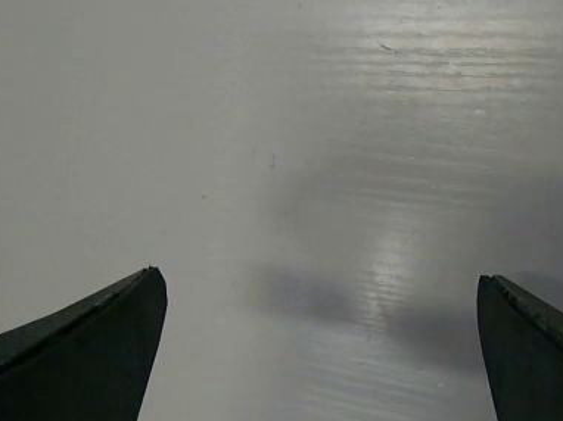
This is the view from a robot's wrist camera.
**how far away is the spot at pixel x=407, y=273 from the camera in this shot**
19.3 centimeters

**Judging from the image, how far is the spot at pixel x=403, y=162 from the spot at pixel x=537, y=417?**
10.4 centimeters

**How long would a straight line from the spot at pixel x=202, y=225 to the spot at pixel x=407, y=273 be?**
7.8 centimeters

